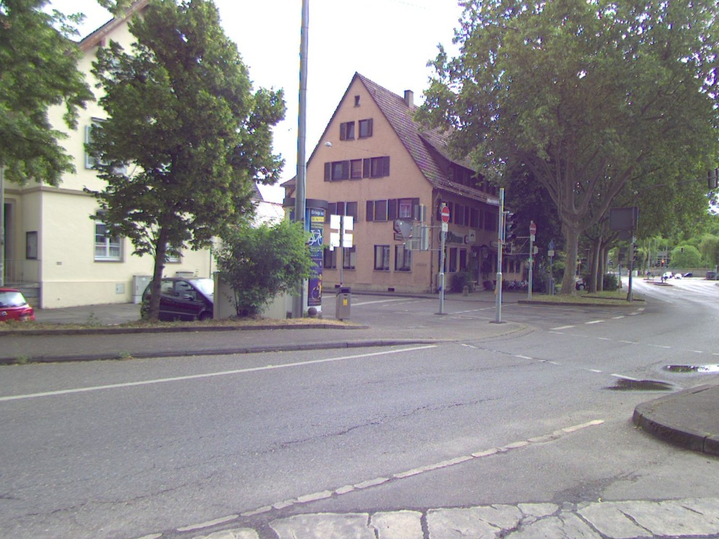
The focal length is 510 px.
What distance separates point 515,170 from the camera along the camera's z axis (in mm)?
36975

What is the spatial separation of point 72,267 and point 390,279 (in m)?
18.5

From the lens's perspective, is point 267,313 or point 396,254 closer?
point 267,313

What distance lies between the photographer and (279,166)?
11917mm

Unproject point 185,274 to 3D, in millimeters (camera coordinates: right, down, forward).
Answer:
(-8390, 256, 25109)

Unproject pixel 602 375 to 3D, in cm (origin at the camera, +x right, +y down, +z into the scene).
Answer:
(370, 155, 769)

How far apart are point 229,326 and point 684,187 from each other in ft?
104

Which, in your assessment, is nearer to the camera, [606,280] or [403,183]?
[403,183]

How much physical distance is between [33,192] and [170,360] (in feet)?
55.7

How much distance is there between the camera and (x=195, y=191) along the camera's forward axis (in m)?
9.85

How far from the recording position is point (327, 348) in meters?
9.41

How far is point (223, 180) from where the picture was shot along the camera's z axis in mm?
10526

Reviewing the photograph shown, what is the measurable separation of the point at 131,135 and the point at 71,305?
534 inches

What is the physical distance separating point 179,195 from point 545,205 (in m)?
32.6

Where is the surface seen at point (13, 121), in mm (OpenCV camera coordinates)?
(-8406, -3455, 12830)

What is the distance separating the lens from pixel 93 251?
73.7 ft

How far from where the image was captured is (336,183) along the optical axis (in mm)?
36438

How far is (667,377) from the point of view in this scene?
763cm

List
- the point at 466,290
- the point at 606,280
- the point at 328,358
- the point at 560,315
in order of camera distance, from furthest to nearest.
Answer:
the point at 606,280
the point at 466,290
the point at 560,315
the point at 328,358

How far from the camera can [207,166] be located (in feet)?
32.4

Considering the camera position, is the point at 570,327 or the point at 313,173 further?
the point at 313,173

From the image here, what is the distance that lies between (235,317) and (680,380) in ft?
28.4

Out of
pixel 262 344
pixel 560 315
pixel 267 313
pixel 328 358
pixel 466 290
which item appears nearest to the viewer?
pixel 328 358
